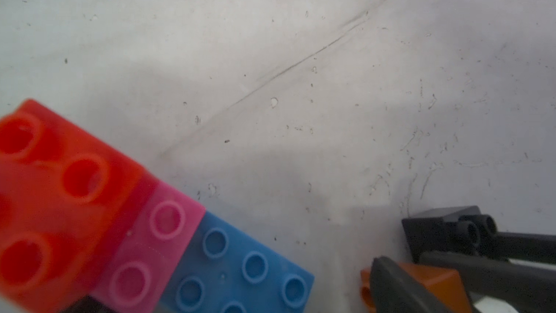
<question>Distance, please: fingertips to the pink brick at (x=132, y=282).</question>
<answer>Around 4.6 cm to the pink brick at (x=132, y=282).</answer>
